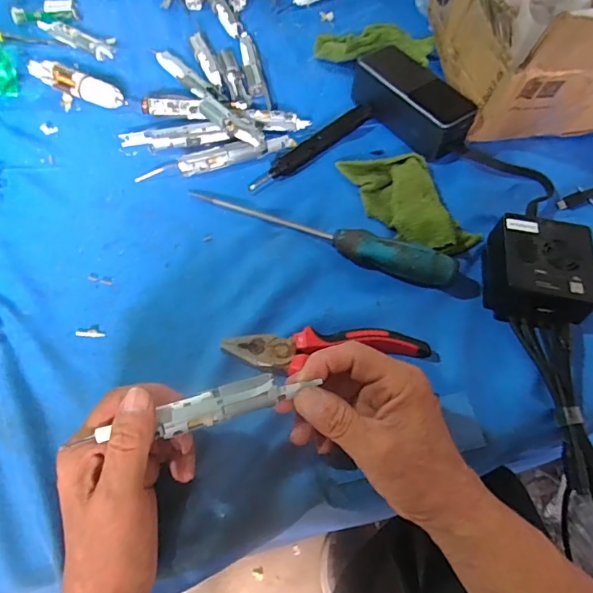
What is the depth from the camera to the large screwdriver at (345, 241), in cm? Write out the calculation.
Opposite edges: (193, 192), (455, 279)
Physical span across the line of sight ≈ 24.3 cm
Apparent span = √((455 - 193)² + (279 - 192)²) = 276 px
Focal length ≈ 490 px
Depth = focal length × physical span / apparent span = 490 × 24.3 / 276 = 43.1 cm
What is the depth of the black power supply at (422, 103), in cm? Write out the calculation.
Opposite edges: (357, 60), (463, 140)
Physical span across the line of sight ≈ 14.0 cm
Apparent span = √((463 - 357)² + (140 - 60)²) = 133 px
Depth = focal length × physical span / apparent span = 490 × 14.0 / 133 = 51.6 cm
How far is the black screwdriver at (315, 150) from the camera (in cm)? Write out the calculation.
Opposite edges: (249, 190), (370, 109)
Physical span across the line of sight ≈ 14.9 cm
Apparent span = √((370 - 249)² + (190 - 109)²) = 146 px
Depth = focal length × physical span / apparent span = 490 × 14.9 / 146 = 50.0 cm
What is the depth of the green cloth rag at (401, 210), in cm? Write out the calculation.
Opposite edges: (335, 163), (482, 239)
Physical span across the line of sight ≈ 15.5 cm
Apparent span = √((482 - 335)² + (239 - 163)²) = 165 px
Depth = focal length × physical span / apparent span = 490 × 15.5 / 165 = 46.0 cm
